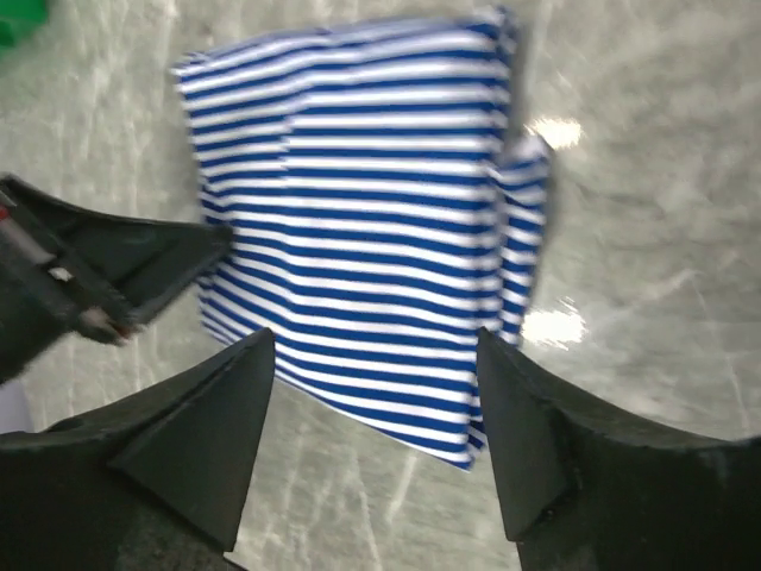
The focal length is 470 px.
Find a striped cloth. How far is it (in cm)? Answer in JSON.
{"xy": [347, 143], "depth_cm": 21.8}
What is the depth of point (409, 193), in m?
0.206
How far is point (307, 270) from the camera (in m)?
0.248
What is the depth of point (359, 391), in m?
0.238
